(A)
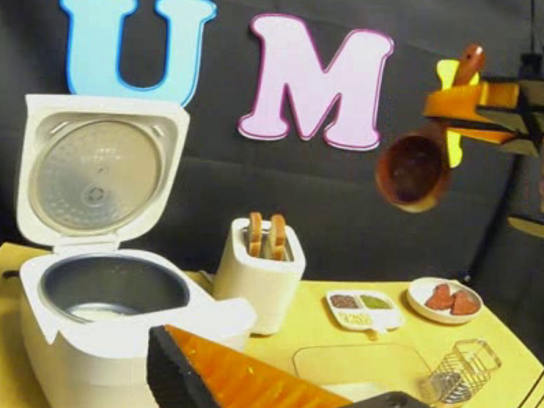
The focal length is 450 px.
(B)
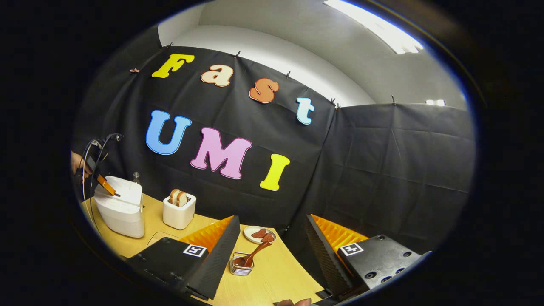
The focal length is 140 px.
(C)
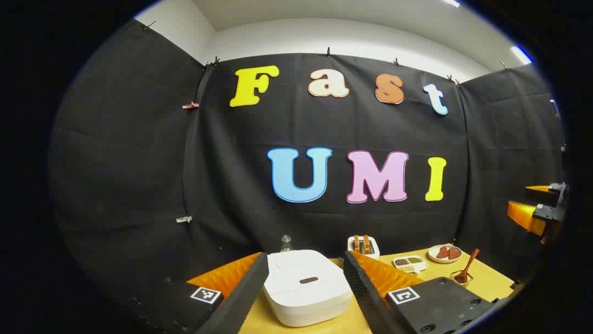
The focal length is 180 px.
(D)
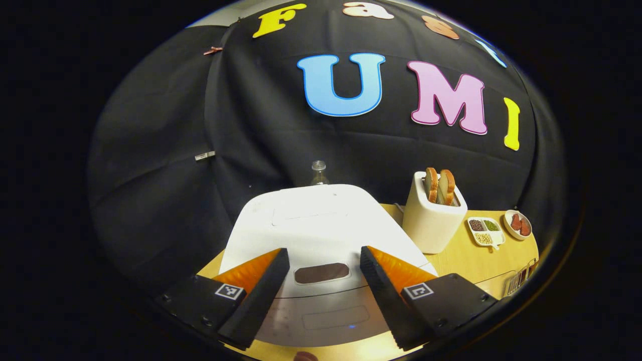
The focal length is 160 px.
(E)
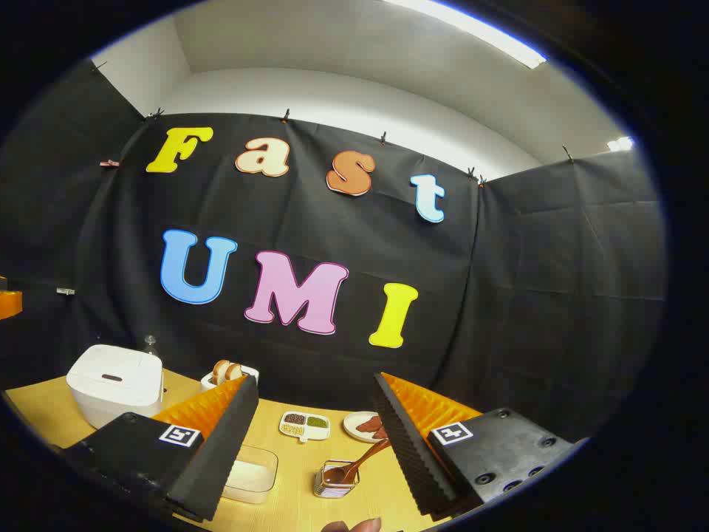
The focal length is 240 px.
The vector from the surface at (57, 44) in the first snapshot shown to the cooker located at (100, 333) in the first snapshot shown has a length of 68.5 centimeters.
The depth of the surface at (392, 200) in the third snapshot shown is 80.2 centimeters.
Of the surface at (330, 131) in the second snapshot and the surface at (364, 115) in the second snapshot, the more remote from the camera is the surface at (330, 131) in the second snapshot.
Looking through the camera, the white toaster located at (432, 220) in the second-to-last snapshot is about 27.6 centimeters away.
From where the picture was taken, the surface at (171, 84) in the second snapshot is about 65.4 centimeters away.
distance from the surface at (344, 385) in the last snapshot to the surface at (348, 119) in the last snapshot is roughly 157.0 centimeters
